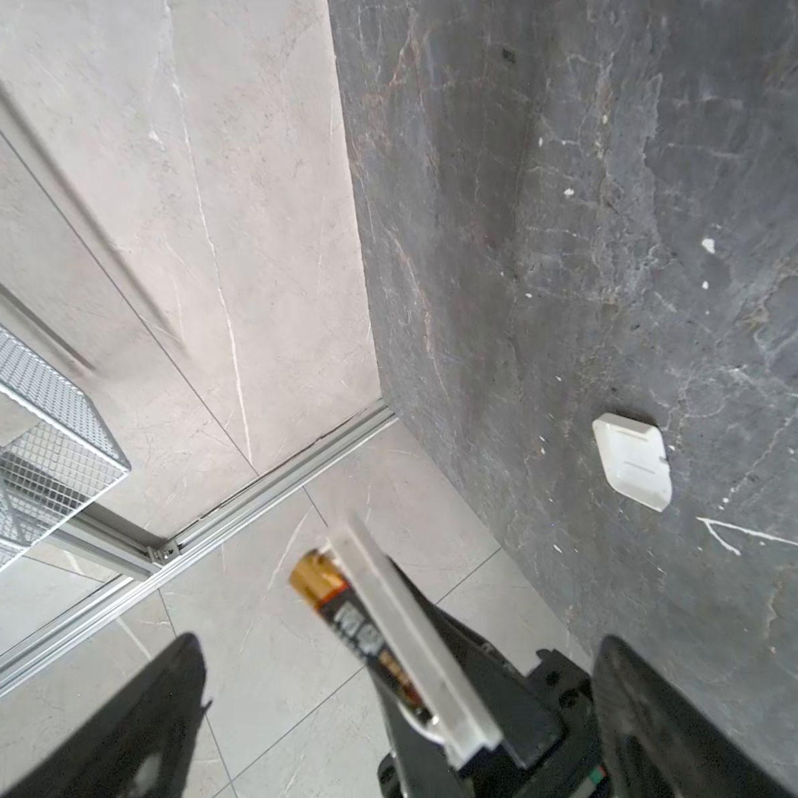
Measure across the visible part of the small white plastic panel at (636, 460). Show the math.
Physical size: about 3.8 cm
Endpoints: (603, 469), (666, 453)
Size in pixels = sqrt((666 - 603)^2 + (469 - 453)^2) = 65 px
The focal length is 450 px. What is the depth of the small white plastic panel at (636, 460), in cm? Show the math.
Distance from the camera = focal length * physical size / size in pixels = 450 * 3.8 / 65 = 26.3 cm
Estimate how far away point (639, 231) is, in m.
0.20
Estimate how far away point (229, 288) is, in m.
0.45
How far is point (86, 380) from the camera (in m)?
0.42
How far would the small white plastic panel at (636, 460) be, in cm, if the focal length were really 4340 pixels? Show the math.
Distance from the camera = focal length * physical size / size in pixels = 4340 * 3.8 / 65 = 253.7 cm
